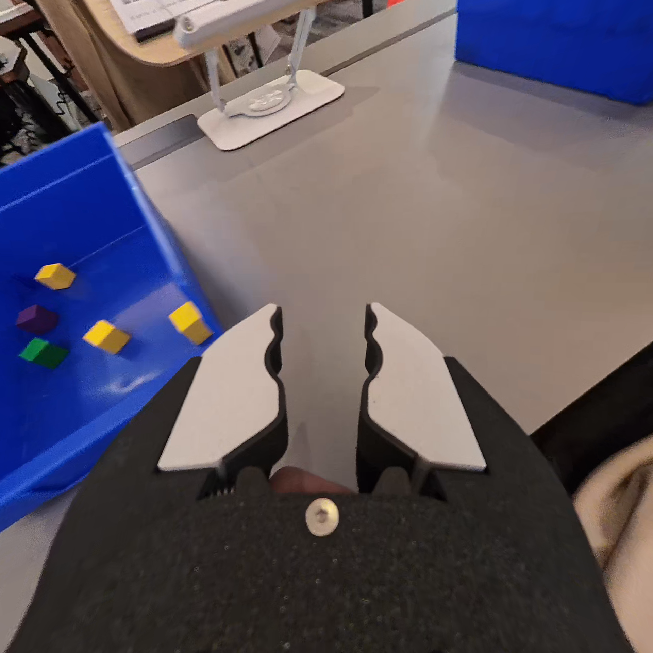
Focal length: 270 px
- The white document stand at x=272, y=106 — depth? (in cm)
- I'd estimate 44.0 cm.
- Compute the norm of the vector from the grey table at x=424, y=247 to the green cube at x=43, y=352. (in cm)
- Around 35.7 cm, point to point.
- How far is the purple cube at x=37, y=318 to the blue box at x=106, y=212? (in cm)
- approx 13.8 cm
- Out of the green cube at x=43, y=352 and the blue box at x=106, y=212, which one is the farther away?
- I'd go with the blue box.
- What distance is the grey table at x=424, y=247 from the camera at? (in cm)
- Estimated at 25.1 cm.
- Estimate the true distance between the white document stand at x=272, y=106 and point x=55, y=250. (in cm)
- approx 37.0 cm
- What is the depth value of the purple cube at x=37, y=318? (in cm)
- Approximately 27.0 cm.
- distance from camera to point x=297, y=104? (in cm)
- It's roughly 44.2 cm from the lens.
